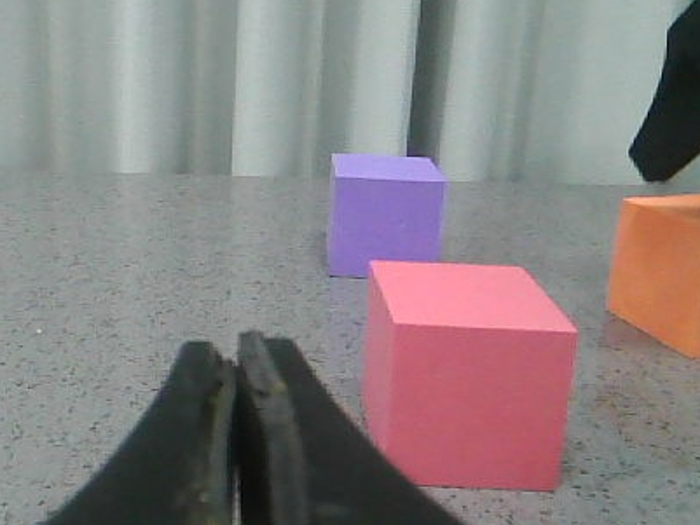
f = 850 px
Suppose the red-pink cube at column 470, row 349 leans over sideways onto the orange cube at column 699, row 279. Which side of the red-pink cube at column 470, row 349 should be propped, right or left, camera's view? Right.
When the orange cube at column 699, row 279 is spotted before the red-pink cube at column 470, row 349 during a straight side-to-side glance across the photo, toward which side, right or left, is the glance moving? Left.
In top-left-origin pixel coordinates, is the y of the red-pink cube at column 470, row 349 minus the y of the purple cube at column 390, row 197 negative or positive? Positive.
